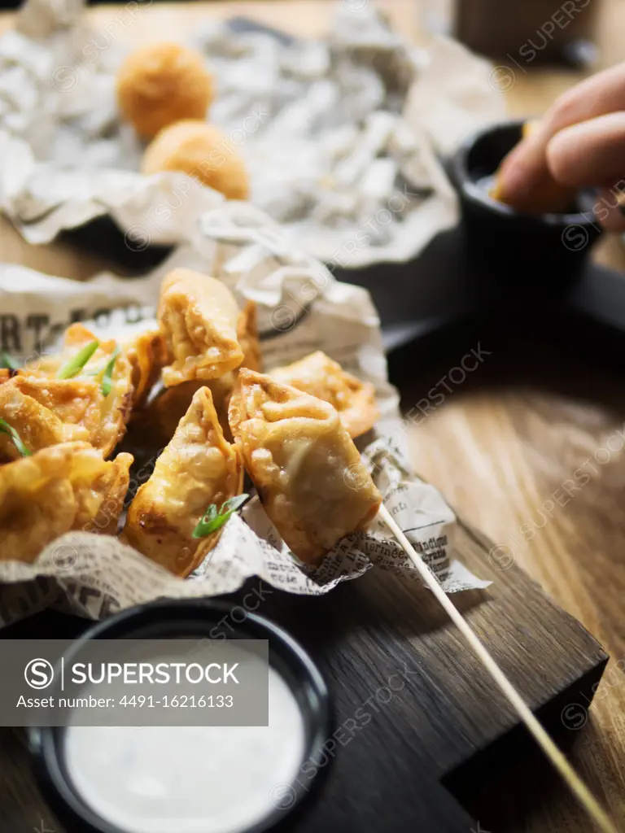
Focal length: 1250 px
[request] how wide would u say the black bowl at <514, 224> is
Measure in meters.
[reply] 0.067 meters
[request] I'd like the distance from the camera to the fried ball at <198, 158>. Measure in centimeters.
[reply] 50.6 centimeters
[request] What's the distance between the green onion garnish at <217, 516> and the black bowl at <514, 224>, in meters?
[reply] 0.189 meters
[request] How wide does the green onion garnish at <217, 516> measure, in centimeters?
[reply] 0.7 centimeters
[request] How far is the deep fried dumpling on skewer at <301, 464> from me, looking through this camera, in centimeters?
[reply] 37.3 centimeters
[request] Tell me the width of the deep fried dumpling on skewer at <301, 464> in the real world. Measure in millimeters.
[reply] 32 millimeters
